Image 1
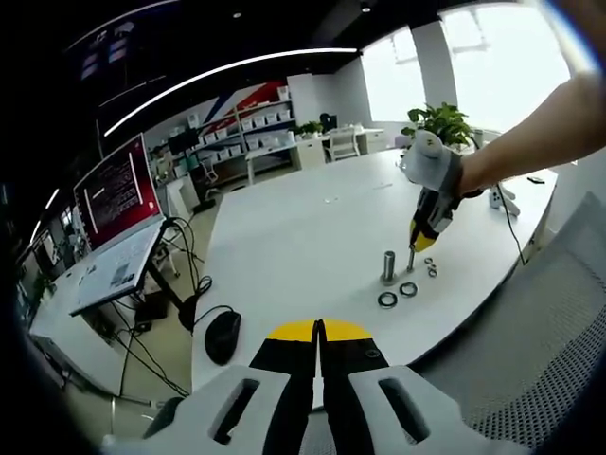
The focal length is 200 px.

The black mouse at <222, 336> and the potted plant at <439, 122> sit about 119.5 centimeters from each other.
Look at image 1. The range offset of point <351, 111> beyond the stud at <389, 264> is 421.9 centimeters.
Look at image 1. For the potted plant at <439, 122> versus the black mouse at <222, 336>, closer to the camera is the black mouse.
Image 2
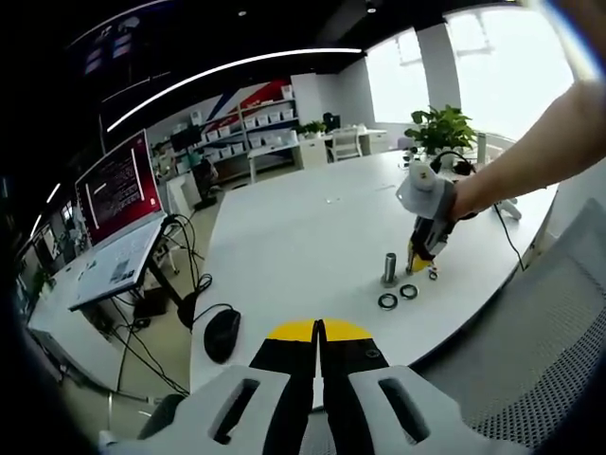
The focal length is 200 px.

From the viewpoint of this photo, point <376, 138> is 308.4 centimeters away.
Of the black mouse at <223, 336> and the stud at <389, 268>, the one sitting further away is the stud.
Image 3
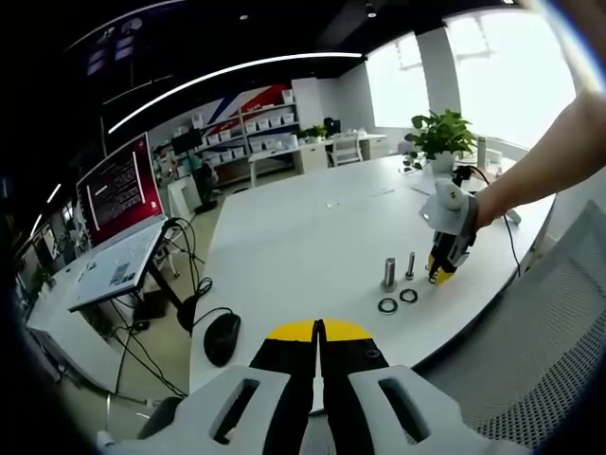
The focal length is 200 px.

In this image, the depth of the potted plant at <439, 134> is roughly 80.6 centimeters.
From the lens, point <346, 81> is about 436.5 centimeters away.
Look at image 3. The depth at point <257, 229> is 68.0 centimeters.
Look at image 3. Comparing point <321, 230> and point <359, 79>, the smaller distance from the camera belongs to point <321, 230>.
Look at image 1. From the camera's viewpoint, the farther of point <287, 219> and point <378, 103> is point <378, 103>.
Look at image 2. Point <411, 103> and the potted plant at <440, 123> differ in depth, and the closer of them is the potted plant at <440, 123>.
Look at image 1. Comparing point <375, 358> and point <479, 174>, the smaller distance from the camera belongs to point <375, 358>.
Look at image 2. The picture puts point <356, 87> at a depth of 404.7 centimeters.
